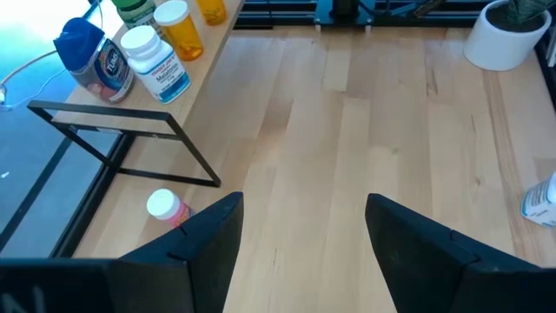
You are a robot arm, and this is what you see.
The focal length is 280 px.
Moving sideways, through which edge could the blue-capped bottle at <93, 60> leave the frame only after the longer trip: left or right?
Right
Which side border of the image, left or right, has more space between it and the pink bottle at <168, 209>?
Right
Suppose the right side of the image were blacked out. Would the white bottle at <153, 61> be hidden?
No
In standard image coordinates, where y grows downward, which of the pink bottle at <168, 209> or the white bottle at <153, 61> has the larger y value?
The pink bottle
